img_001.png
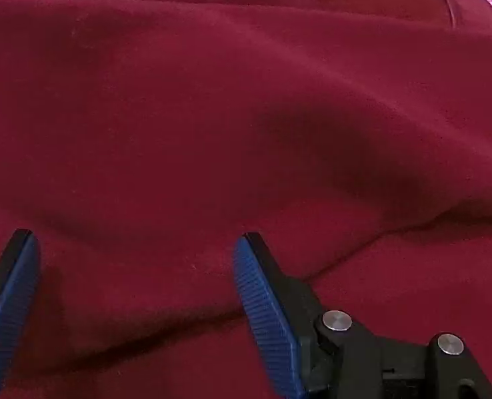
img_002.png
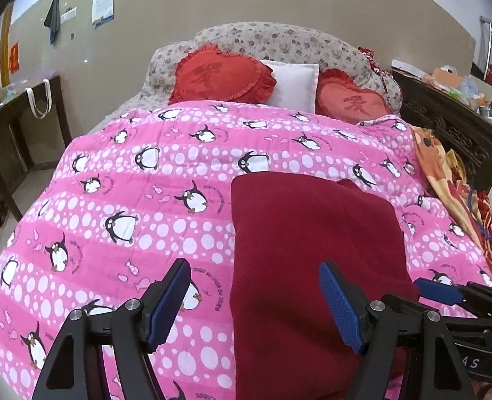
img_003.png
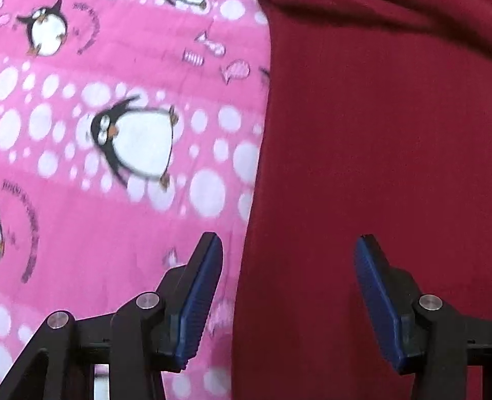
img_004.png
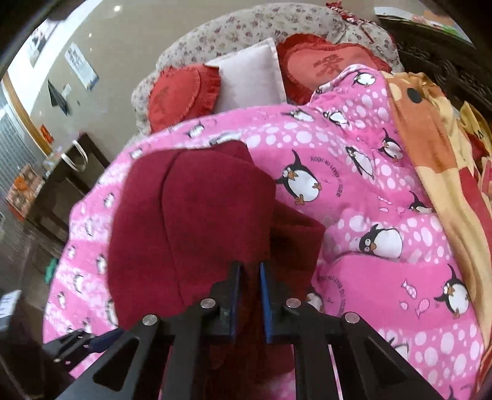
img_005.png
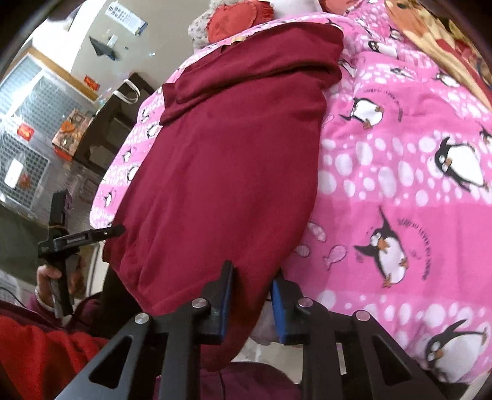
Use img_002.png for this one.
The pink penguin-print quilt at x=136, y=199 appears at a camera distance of 293 millimeters.
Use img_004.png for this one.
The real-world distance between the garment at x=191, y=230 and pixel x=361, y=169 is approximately 205 millimeters.
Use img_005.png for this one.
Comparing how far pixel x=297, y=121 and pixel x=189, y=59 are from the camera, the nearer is pixel x=297, y=121.
